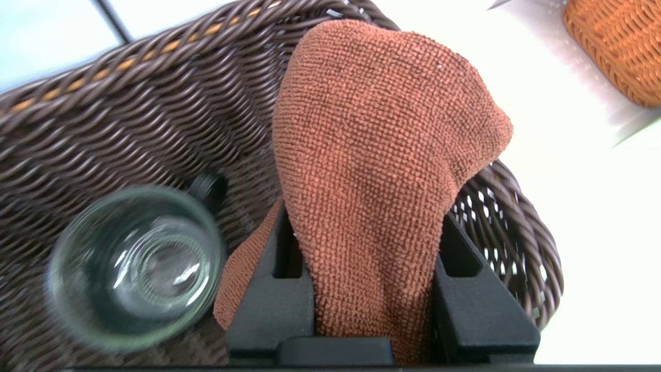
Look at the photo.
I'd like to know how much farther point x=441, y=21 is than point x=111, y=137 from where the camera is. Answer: Approximately 5.8 inches.
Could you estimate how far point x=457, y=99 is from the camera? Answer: 3.2 inches, roughly.
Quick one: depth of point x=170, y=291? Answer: Around 7.9 inches.
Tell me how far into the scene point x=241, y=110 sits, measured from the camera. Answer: Roughly 8.1 inches.
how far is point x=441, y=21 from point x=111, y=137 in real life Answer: Around 11.4 inches, point to point.
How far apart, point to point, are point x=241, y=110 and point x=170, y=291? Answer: Close to 4.7 inches.
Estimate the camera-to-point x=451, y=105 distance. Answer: Approximately 3.2 inches.
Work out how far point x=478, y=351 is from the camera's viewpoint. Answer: I'd estimate 2.5 inches.
